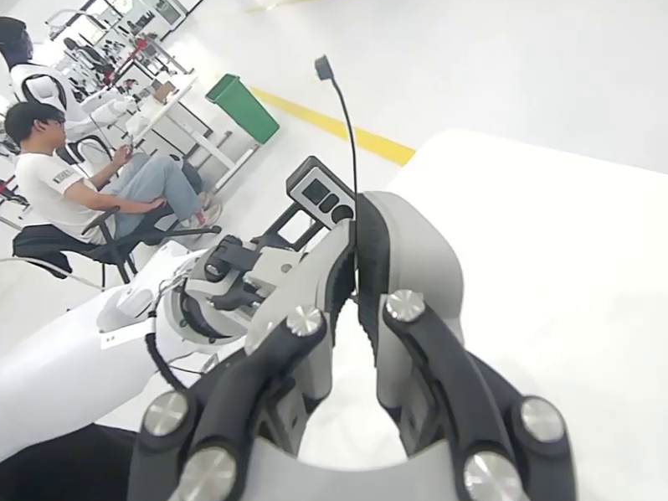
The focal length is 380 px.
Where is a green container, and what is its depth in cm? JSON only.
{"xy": [230, 92], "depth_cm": 249.5}
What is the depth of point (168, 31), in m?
5.45
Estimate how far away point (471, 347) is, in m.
0.38
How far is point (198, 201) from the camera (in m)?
2.41
